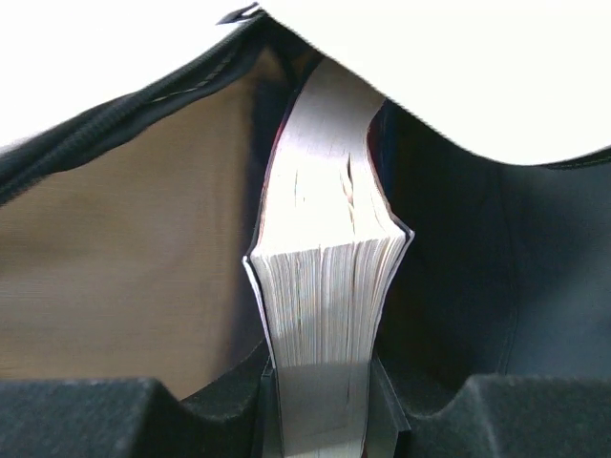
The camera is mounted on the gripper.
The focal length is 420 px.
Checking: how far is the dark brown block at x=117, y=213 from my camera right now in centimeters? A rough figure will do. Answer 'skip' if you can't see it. skip
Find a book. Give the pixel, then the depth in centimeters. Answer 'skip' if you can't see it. x=326, y=258, 9 cm
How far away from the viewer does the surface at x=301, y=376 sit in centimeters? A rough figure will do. 10 cm.
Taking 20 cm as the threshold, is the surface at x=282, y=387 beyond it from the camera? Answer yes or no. No.
